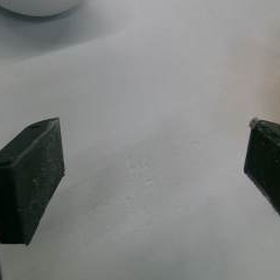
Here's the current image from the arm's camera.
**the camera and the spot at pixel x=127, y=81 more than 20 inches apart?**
No.

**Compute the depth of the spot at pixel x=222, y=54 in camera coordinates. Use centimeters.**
The spot at pixel x=222, y=54 sits about 20.5 centimeters away.

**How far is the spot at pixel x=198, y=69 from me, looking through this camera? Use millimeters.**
Depth: 191 millimeters.

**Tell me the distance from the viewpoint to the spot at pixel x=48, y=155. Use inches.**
Maybe 3.6 inches.

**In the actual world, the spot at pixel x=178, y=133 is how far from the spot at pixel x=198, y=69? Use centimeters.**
~6.0 centimeters

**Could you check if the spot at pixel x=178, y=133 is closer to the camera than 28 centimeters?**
Yes.

